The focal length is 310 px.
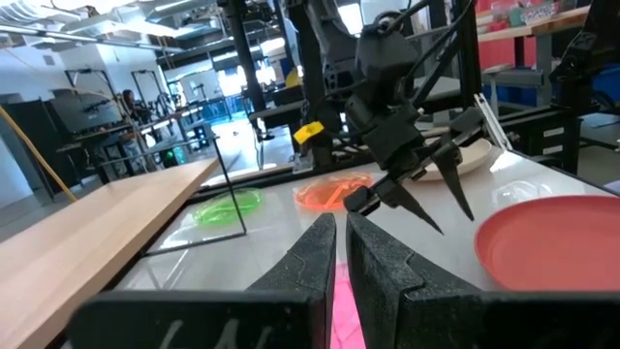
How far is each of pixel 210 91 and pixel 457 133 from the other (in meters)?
4.773

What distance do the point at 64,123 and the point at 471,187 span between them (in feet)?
13.589

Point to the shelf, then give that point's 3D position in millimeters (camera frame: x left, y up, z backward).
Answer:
(98, 223), at (225, -49, -326)

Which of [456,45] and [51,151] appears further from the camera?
[51,151]

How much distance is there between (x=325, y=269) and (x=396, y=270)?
0.015m

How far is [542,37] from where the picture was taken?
2.055m

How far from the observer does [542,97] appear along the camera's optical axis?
6.916 feet

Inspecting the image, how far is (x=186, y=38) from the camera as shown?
461.3 cm

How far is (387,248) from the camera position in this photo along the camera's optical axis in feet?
0.250

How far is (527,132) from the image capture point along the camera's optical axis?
720 mm

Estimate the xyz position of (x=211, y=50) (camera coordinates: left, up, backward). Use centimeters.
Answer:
(149.8, 187.5, -463.7)

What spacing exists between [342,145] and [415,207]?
1.485ft

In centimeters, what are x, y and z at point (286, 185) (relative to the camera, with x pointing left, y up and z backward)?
(6.2, -2.0, -74.3)

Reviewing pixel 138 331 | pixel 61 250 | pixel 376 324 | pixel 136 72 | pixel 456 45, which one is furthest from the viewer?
pixel 136 72

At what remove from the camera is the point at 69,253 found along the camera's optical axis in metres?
0.269

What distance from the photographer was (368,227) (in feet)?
0.298

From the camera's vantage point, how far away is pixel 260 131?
1.157 metres

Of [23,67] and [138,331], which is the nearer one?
[138,331]
